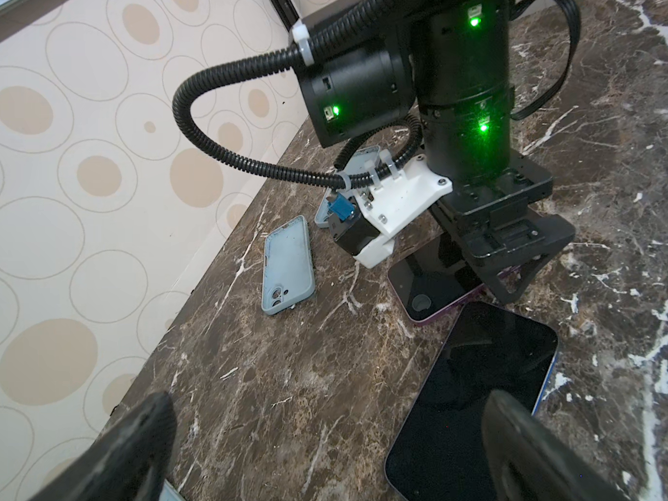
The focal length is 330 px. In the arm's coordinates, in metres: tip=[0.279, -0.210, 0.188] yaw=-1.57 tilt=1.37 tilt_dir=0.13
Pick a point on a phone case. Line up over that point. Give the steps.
Phone case: pixel (286, 272)
Where the gripper would land: below the image
Error right in the image ~ -0.170 m
Error up in the image ~ 0.261 m
Image right, in the arm's axes = (cos(yaw), sin(yaw)) = (cos(-1.57), sin(-1.57)) = (0.001, -1.000)
Image up, in the arm's axes = (-sin(yaw), cos(yaw)) = (1.000, 0.001)
Move = error right * image right + error up * image up = -0.170 * (0.001, -1.000) + 0.261 * (1.000, 0.001) = (0.261, 0.170) m
New position = tip + move = (0.279, -0.210) + (0.261, 0.170) = (0.540, -0.040) m
Length of the move = sqrt(0.261**2 + 0.170**2) = 0.311 m
Lined up before the move (within 0.02 m)? 0.311 >= 0.02, so no
